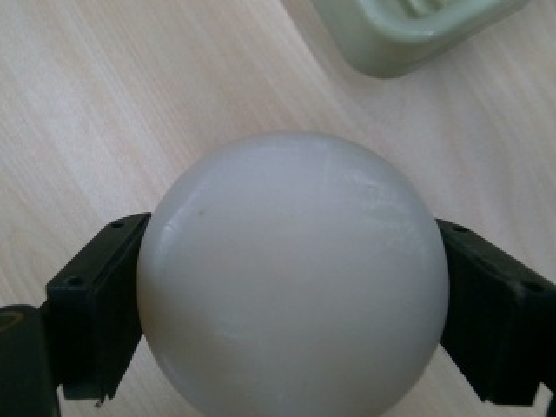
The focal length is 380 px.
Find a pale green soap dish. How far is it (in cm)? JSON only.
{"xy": [390, 32], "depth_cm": 12.0}
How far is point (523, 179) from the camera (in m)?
0.15
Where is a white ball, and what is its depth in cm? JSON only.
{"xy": [294, 292], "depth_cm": 7.2}
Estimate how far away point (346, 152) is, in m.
0.07
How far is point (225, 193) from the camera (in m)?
0.07
